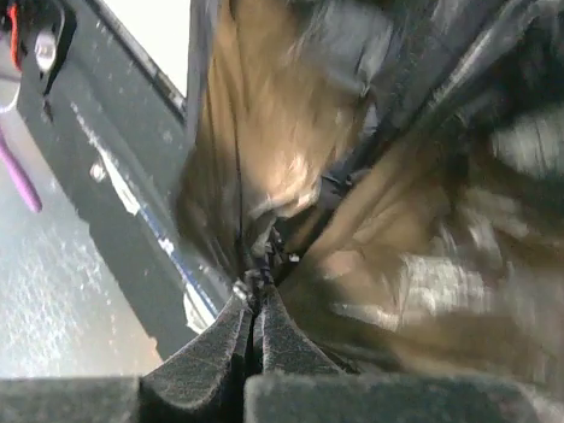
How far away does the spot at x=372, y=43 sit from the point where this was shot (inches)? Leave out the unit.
7.2
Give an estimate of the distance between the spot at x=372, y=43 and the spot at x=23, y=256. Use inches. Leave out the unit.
14.9
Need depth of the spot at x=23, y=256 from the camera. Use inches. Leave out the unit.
16.7
